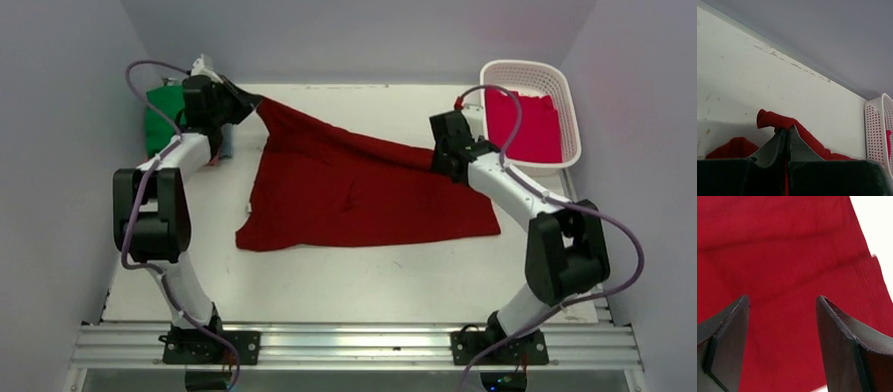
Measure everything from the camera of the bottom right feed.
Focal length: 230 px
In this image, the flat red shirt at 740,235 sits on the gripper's left.
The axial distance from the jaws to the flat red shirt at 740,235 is 96 mm.
